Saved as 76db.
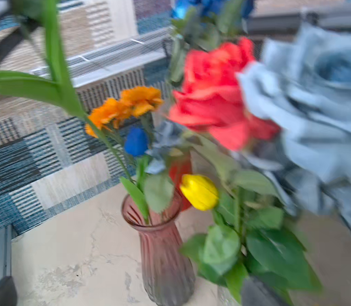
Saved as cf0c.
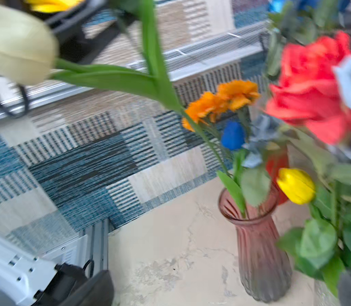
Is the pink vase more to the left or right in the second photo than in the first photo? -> right
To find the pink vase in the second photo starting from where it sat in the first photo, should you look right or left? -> right
